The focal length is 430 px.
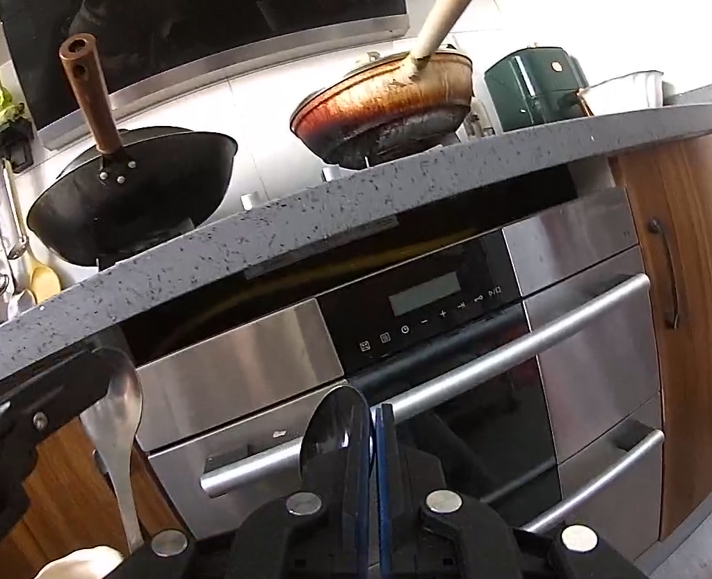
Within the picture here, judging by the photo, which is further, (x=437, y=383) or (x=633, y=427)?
(x=633, y=427)

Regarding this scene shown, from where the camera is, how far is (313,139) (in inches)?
25.48

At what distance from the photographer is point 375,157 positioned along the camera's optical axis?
0.632 m

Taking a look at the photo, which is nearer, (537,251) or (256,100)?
(537,251)

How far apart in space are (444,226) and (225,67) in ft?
2.196

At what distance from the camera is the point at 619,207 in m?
0.439

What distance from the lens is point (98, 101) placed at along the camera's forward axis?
1.066ft

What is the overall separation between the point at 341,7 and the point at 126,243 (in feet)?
2.314

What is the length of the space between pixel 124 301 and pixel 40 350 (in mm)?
93

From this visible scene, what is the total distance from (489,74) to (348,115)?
574 mm

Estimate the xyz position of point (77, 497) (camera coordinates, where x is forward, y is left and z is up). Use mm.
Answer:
(316, 275, -197)

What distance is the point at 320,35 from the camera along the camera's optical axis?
855 millimetres

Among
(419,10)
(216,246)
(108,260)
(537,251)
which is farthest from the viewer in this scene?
(419,10)

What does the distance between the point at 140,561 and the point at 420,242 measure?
448 millimetres

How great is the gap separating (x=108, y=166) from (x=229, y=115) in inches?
19.83

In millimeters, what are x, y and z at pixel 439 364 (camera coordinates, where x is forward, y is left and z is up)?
(394, -78, -70)

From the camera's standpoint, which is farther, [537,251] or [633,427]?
[633,427]

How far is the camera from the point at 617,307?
1.275ft

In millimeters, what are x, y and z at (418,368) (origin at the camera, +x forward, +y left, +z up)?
(389, -58, -73)

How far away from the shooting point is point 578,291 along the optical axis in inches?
16.85

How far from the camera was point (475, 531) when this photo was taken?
66 mm

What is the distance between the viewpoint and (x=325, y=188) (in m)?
0.333

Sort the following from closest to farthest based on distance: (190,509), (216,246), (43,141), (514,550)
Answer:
1. (514,550)
2. (216,246)
3. (190,509)
4. (43,141)
